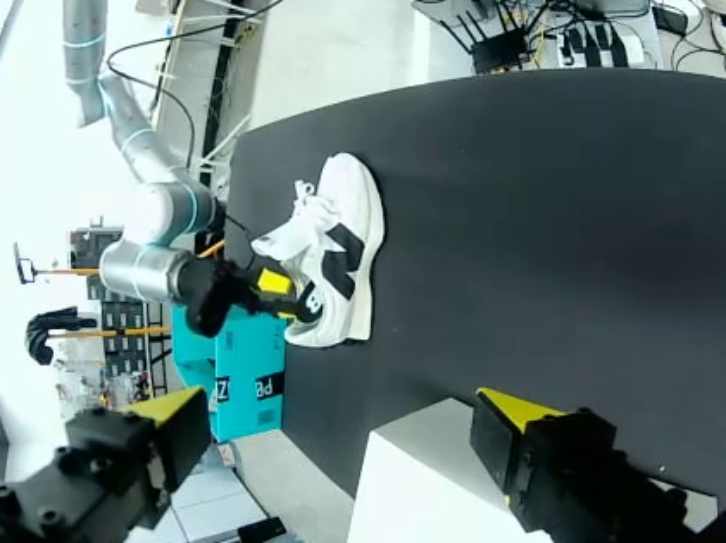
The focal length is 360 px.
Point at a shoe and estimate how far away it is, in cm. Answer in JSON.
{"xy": [333, 233], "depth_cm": 49.9}
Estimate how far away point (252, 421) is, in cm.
72.8
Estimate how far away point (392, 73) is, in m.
1.538
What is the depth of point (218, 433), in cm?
67.7
